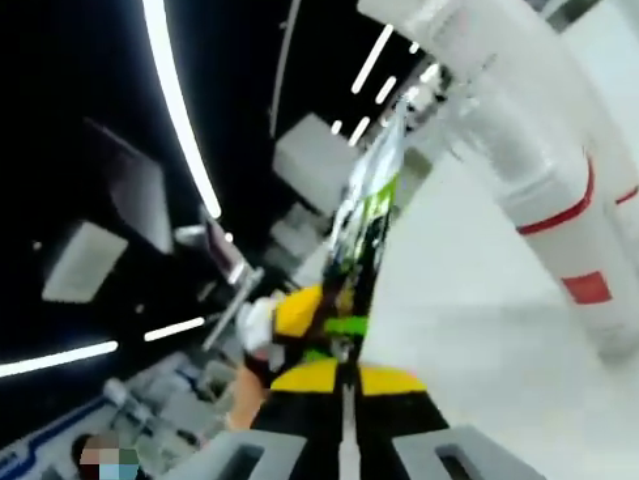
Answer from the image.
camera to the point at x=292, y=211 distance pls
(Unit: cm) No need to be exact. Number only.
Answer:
550
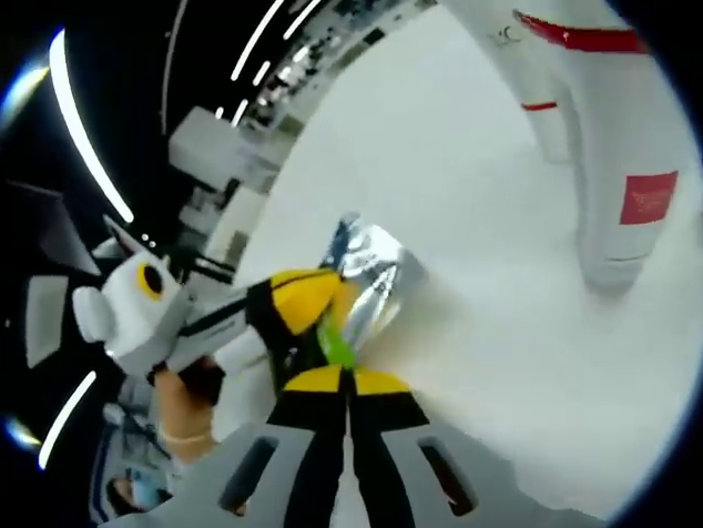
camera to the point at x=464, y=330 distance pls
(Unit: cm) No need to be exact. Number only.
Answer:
9
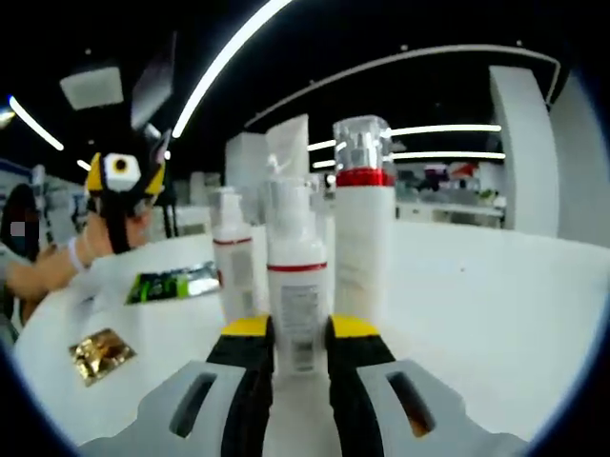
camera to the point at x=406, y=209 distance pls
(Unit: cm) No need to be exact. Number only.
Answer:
206
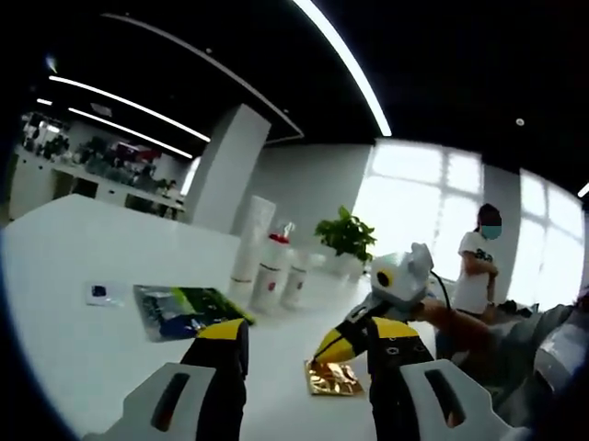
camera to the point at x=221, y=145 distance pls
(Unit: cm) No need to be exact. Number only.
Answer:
248
